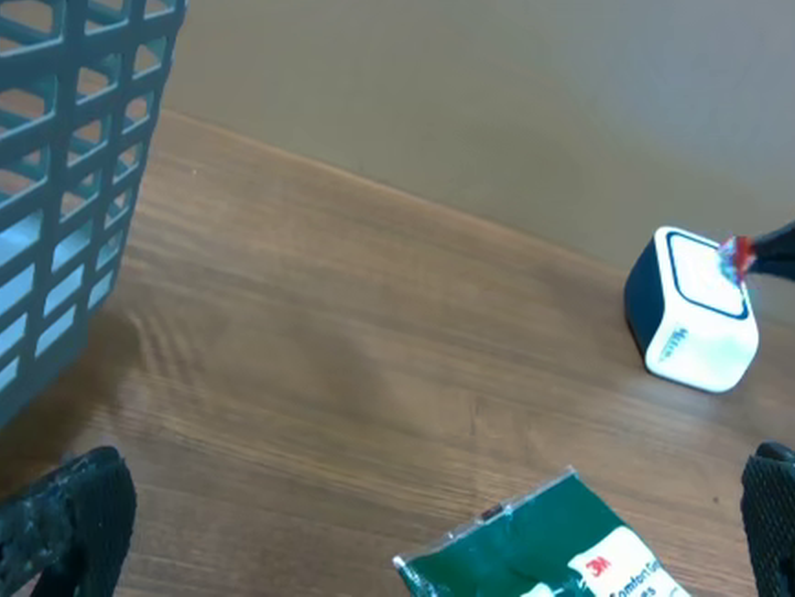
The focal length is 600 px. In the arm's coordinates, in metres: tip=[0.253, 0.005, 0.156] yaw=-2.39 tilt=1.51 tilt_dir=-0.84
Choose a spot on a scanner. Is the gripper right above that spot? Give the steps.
Scanner: at (695, 312)
Spot straight below the gripper: below the picture
Error right in the picture ≈ 0.253 m
Error up in the picture ≈ 0.328 m
Picture right, in the arm's axes = (cos(yaw), sin(yaw)) = (cos(-2.39), sin(-2.39)) = (-0.731, -0.683)
Picture up, in the arm's axes = (-sin(yaw), cos(yaw)) = (0.683, -0.731)
Move = error right × picture right + error up × picture up = 0.253 × (-0.731, -0.683) + 0.328 × (0.683, -0.731) = (0.039, -0.413) m
Goal = tip + move = (0.253, 0.005) + (0.039, -0.413) = (0.292, -0.408) m
Length of the move = √(0.039² + (-0.413)²) = 0.415 m
Lined up (within 0.02 m)? 0.415 ≥ 0.02, so no
